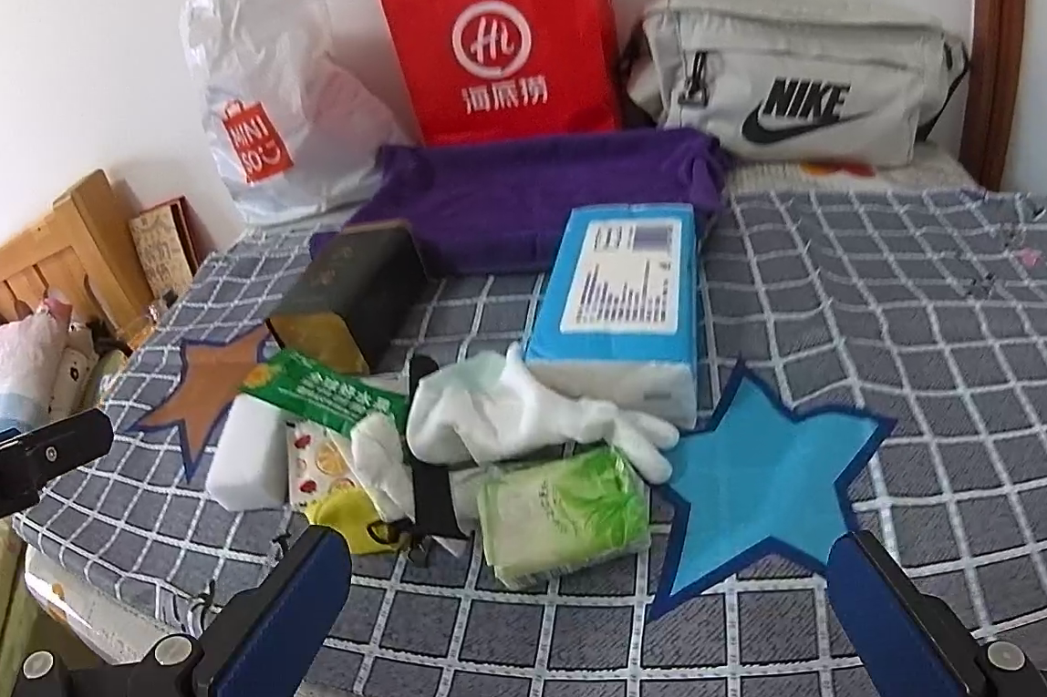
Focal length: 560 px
Give the depth of the green sachet at (292, 381) relative to the camera. Report lengths in metres. Just the number. 0.302
how far is the blue star at (762, 480) from the blue tissue pack at (616, 312) in real life
Report lengths in metres. Just the number. 0.121
Which is closest to the camera between the green tissue pack at (575, 513) and the blue tissue pack at (616, 312)? green tissue pack
